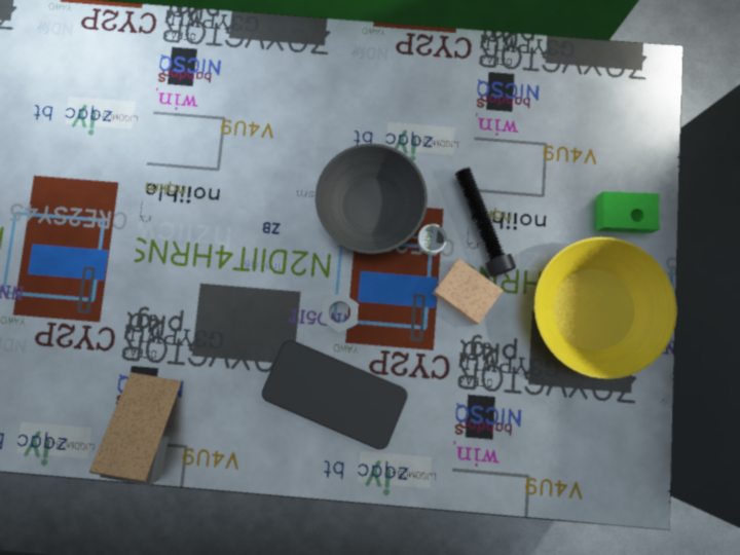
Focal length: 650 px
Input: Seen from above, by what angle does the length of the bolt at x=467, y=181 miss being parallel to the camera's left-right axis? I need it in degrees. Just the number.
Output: 69
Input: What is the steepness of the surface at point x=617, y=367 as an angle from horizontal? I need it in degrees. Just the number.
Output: 54
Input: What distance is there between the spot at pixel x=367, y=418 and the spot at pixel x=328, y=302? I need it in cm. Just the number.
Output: 13.5
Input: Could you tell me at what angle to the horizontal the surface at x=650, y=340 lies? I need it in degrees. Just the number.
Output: 53
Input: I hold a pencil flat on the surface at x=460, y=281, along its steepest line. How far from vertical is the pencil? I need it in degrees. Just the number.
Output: 90
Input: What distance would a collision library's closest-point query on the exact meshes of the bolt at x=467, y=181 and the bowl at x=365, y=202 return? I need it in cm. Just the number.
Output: 4.5
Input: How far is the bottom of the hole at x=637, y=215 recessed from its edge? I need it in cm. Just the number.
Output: 1.2
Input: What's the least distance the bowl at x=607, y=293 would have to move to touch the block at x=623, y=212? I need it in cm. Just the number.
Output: 2.5
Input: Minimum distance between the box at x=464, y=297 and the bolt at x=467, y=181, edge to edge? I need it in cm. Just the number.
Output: 0.6
